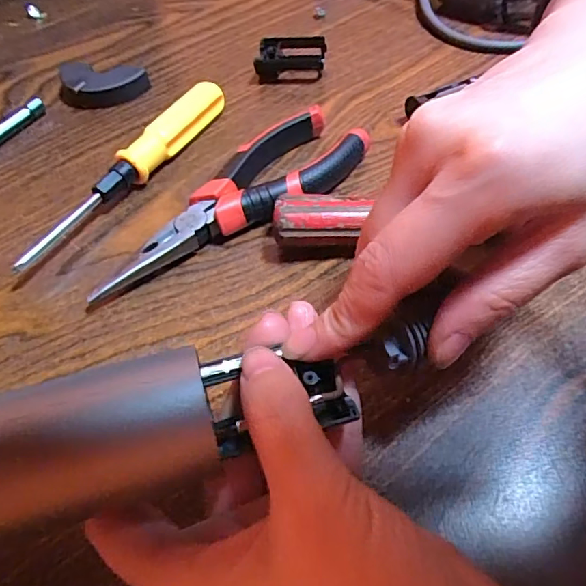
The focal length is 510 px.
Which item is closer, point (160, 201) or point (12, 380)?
point (12, 380)

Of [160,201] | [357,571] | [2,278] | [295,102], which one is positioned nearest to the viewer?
[357,571]

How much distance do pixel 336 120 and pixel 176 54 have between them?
0.14 m

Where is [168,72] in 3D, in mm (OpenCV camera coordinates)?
(-86, -152, 353)

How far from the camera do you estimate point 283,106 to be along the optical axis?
1.043 ft

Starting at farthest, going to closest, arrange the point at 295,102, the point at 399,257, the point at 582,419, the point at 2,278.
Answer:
the point at 295,102 → the point at 2,278 → the point at 582,419 → the point at 399,257

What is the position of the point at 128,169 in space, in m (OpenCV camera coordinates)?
(-0.086, -0.065, 0.270)

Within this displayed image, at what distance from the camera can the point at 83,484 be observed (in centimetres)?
12.9

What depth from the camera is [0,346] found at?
0.23 meters

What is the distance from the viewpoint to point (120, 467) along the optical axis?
130 mm

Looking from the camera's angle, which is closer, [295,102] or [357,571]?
[357,571]

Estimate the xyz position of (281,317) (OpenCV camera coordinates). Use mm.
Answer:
(-4, 8, 166)

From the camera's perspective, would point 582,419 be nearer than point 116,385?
No

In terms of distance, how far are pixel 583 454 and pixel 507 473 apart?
0.03 m

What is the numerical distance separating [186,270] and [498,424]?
15.0 centimetres

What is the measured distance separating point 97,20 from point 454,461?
16.34 inches

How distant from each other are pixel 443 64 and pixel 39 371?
29.6cm

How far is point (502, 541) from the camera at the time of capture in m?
0.16

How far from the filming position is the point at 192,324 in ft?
0.74

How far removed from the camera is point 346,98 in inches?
12.52

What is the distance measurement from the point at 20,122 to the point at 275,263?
0.20m

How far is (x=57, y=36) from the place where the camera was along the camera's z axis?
1.297 feet

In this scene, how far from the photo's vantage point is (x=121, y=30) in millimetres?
389
